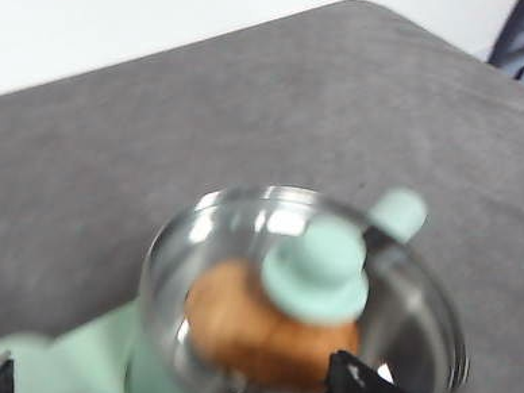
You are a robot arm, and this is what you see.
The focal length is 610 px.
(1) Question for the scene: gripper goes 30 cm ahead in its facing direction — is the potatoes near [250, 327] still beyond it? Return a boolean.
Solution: false
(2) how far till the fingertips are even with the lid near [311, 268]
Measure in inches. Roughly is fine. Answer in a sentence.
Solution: Along the tool axis, the lid near [311, 268] sits beyond the tool tip by 6 in.
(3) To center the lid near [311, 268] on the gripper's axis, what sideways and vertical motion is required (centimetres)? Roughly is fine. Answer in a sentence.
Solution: Move the gripper 6 cm to the right and 4 cm down.
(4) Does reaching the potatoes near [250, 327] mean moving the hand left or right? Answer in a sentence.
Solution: In the photo, the potatoes near [250, 327] is found to the right of the gripper.
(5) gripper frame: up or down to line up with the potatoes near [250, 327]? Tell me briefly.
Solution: It's down in the gripper's frame.
